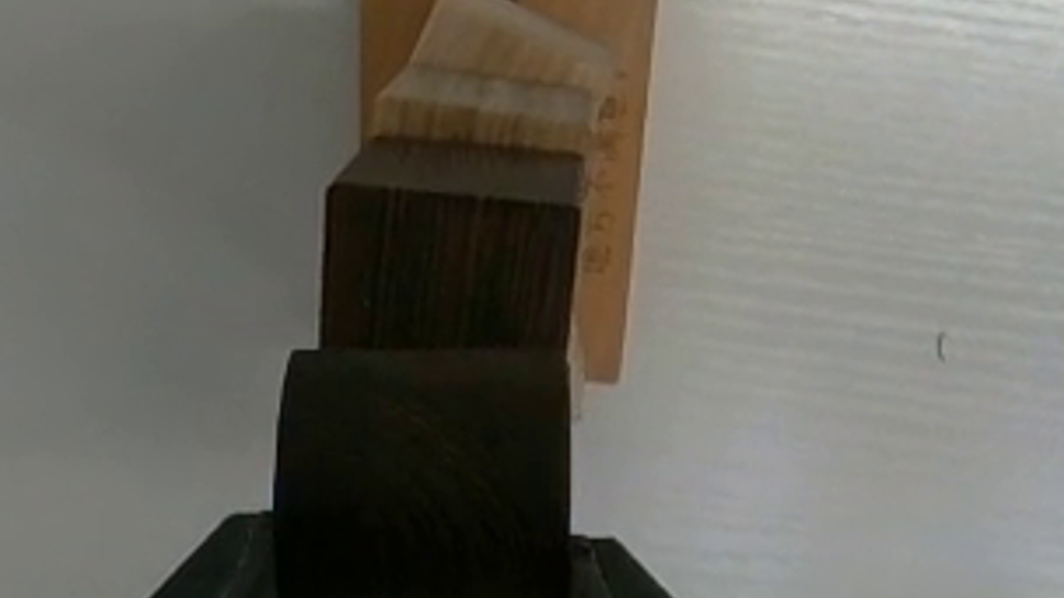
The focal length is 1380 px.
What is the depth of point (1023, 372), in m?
0.263
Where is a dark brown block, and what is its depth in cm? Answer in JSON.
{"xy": [453, 239], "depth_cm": 16.1}
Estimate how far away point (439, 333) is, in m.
0.166
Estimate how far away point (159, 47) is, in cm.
26.1
